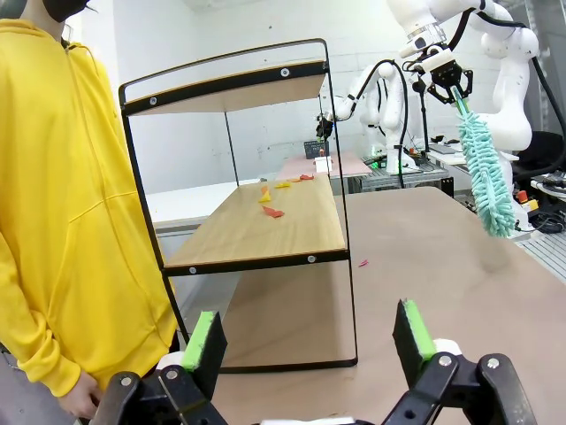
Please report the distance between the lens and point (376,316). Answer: 45.2 cm
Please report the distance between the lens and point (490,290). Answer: 44.1 cm
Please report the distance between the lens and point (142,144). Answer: 191.5 cm
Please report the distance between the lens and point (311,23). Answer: 302.6 cm
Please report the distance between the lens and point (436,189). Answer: 100.9 cm
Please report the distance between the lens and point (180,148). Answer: 250.8 cm
